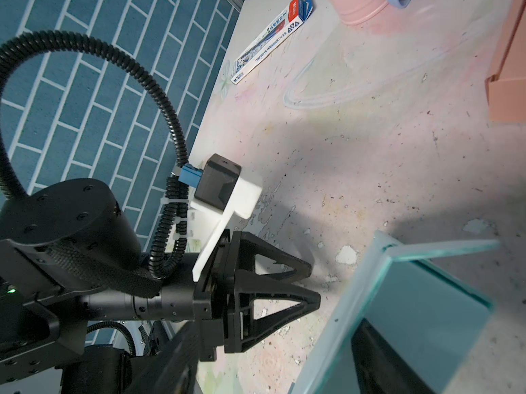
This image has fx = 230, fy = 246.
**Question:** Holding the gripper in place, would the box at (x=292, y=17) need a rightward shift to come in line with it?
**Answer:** Nope.

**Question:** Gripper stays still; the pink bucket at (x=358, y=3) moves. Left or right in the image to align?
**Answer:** Left.

